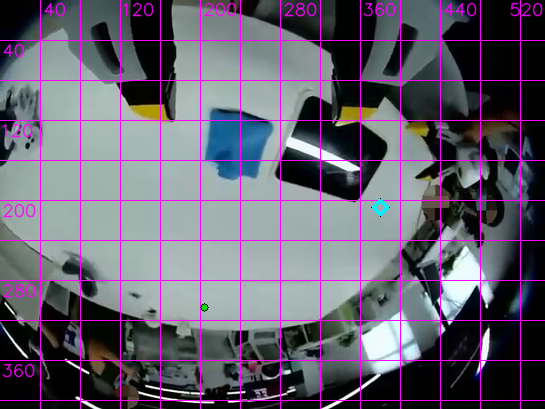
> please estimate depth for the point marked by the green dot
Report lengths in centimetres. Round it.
59 cm
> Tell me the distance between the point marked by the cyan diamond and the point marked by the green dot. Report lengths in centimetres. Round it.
70 cm
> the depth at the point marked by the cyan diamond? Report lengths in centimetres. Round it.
42 cm
